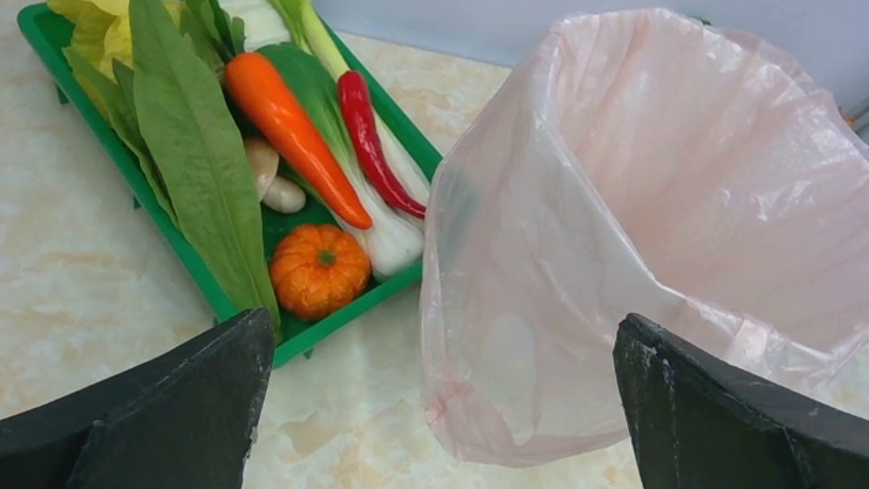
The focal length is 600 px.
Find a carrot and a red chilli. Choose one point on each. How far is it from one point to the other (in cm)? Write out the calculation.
Carrot: pixel (256, 87), depth ≈ 46.8 cm
Red chilli: pixel (353, 85), depth ≈ 51.3 cm
Offset across the image ≈ 7.2 cm
Depth offset = 51.3 − 46.8 = 4.5 cm
Distance = √(offset across the image² + depth offset²) = √(7.2² + 4.5²) = 8.5 cm
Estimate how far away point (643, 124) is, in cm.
40.5
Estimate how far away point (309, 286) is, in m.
0.449
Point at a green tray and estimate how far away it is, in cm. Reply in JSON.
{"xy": [45, 28], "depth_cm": 48.9}
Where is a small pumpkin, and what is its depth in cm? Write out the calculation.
Position in the image: (320, 265)
Edges: (281, 306), (351, 236)
Span in pixels = √((351 − 281)² + (306 − 236)²) = 99 px
Physical span ≈ 7.8 cm
Depth = focal length × physical span ÷ span in pixels = 600 × 7.8 ÷ 99 = 47.3 cm
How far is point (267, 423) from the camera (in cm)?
43.8
